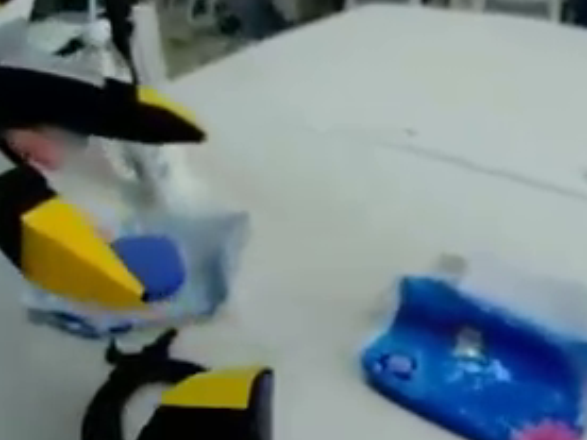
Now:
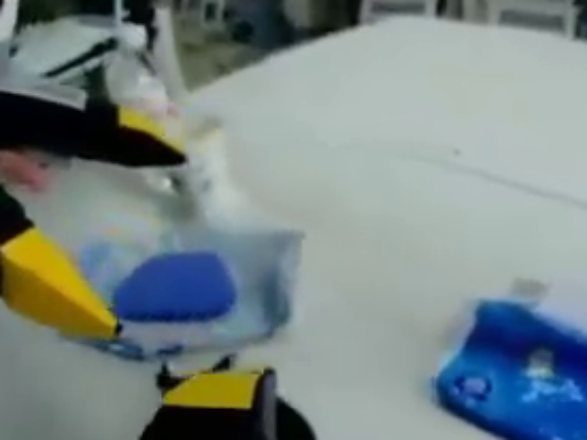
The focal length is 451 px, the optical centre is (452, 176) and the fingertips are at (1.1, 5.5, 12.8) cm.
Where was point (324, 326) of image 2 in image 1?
[264, 305]
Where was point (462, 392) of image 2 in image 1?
[385, 370]
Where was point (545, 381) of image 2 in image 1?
[471, 361]
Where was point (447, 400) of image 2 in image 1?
[372, 379]
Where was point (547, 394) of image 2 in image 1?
[472, 374]
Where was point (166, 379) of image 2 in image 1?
[116, 358]
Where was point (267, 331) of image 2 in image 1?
[208, 309]
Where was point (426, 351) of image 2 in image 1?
[355, 329]
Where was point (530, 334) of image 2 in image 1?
[456, 312]
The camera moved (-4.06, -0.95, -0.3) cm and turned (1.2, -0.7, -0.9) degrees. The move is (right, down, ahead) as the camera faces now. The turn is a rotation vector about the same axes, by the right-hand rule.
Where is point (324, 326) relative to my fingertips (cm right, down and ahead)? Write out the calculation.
Match in image 1: (264, 305)
Lens distortion: too large to triangulate
Estimated depth ≈ 28.6 cm
Right of the camera ≈ -8.7 cm
Down from the camera ≈ 10.2 cm
Offset = (right, down, depth) - fingertips = (-8.7, 10.2, 28.6) - (1.1, 5.5, 12.8) = (-9.8, 4.7, 15.8) cm
Between the fingers? no
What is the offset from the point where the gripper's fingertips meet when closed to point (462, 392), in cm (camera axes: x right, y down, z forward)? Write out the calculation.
Match in image 1: (385, 370)
Lens distortion: too large to triangulate
Estimated depth ≈ 23.3 cm
Right of the camera ≈ 0.6 cm
Down from the camera ≈ 12.1 cm
Offset = (right, down, depth) - fingertips = (0.6, 12.1, 23.3) - (1.1, 5.5, 12.8) = (-0.5, 6.6, 10.5) cm
Between the fingers? no
